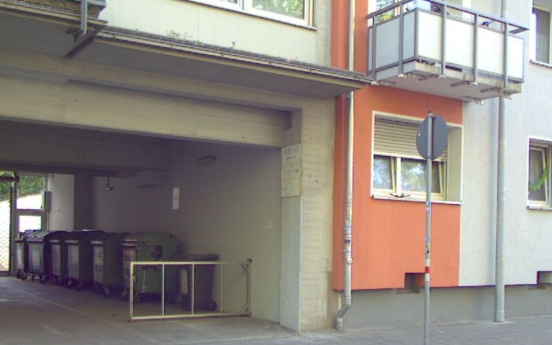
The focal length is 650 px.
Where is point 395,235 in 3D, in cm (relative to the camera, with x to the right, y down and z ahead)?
(200, 102, 1102)

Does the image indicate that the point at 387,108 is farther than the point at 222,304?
No

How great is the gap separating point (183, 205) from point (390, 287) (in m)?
4.85

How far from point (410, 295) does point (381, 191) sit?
1966 mm

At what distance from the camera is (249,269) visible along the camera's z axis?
37.4 feet

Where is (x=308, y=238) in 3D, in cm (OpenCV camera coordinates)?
(49, 100, 1017)

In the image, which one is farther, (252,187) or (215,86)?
(252,187)

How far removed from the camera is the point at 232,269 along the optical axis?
1191 centimetres

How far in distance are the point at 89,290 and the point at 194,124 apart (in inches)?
262

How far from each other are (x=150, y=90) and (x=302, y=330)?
4.11m

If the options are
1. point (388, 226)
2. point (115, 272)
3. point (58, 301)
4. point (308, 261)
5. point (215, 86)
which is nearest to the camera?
point (215, 86)

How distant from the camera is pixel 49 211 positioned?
67.3 feet

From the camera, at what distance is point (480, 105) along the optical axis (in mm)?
12385

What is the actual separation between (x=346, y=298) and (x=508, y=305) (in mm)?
4261

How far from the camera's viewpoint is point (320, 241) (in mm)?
10308

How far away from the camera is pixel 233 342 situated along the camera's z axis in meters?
8.68

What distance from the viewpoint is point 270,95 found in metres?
9.95

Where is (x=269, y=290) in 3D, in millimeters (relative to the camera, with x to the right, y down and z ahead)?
(-125, 1915, 10889)

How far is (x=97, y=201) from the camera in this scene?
1820 cm

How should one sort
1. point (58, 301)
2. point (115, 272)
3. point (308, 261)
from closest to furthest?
point (308, 261), point (58, 301), point (115, 272)

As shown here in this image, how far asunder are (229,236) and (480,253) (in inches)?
183

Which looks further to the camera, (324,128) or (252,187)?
(252,187)

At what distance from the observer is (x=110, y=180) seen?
683 inches
